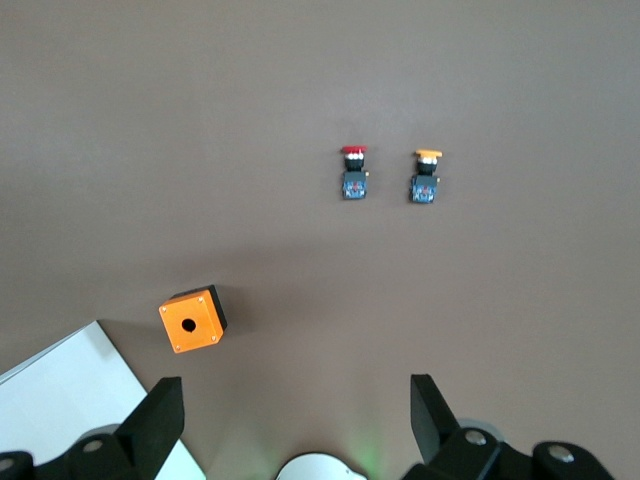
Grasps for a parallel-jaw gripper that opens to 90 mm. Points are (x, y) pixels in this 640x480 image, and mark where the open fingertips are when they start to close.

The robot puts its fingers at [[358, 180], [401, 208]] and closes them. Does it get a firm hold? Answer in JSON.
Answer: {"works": false, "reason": "finger_hits_object"}

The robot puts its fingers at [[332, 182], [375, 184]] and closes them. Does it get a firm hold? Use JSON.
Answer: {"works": true}

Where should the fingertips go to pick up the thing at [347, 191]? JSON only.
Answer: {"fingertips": [[336, 184], [371, 184]]}

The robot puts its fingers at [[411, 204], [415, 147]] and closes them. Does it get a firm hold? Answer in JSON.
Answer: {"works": true}

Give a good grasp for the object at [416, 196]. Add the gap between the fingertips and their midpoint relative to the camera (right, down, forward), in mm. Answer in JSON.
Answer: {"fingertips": [[405, 174], [440, 178]], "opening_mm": 54, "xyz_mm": [156, -100, 598]}

